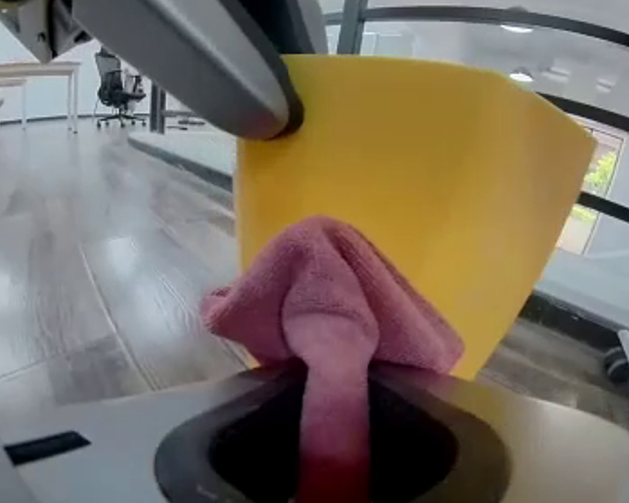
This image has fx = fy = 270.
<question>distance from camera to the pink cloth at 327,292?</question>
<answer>9.8 cm</answer>
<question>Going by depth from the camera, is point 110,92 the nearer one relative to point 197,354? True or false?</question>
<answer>false</answer>
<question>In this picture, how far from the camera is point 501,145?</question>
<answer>6.2 cm</answer>
